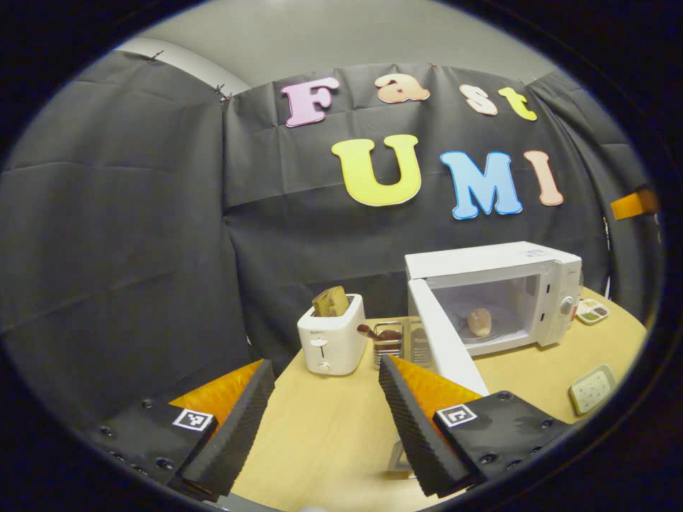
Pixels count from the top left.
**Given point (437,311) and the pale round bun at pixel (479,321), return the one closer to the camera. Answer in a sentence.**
Of point (437,311) and the pale round bun at pixel (479,321), nearest the camera position is point (437,311).

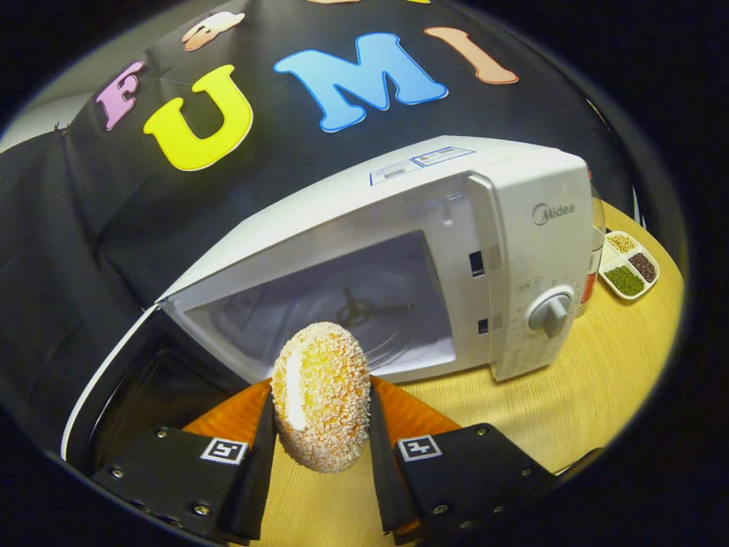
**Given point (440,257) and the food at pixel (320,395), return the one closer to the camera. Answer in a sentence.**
Of point (440,257) and the food at pixel (320,395), nearest the camera position is the food at pixel (320,395).

